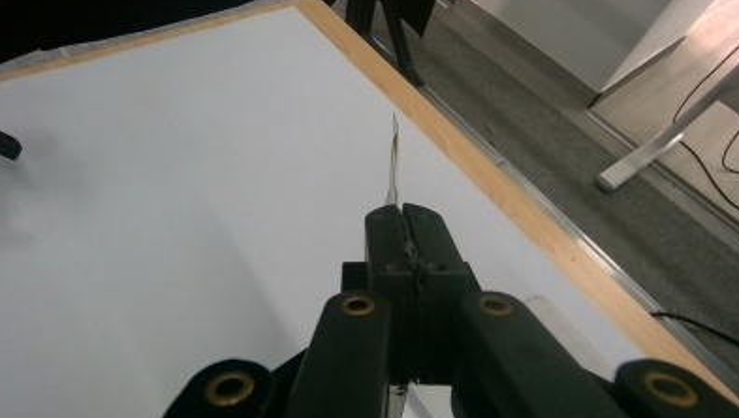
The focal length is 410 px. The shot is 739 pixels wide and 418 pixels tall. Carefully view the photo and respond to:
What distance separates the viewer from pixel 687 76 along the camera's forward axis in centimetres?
179.9

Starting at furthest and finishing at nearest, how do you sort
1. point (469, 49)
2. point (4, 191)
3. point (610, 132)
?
point (469, 49) > point (610, 132) > point (4, 191)

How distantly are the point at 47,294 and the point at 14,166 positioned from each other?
0.145 m

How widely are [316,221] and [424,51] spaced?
4.573 feet

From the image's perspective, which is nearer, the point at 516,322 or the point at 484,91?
the point at 516,322

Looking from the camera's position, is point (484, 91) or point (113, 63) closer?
point (113, 63)

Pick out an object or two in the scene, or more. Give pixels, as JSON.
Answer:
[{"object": "thin foil strip", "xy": [393, 160]}]

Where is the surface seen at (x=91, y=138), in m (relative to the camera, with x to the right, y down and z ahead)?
(-0.286, -0.072, 0.416)

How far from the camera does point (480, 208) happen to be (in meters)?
0.446

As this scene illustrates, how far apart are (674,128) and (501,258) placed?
1353 millimetres

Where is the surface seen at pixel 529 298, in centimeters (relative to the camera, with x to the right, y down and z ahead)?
(14.9, 8.3, 38.0)

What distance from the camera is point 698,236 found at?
1.299 meters

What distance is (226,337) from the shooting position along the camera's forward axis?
0.333 metres

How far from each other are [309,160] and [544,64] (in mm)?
1498

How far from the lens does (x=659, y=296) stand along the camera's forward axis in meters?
1.155

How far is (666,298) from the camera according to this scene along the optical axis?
1153 millimetres

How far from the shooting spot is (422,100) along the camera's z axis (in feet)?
1.818

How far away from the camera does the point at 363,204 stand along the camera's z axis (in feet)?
1.401
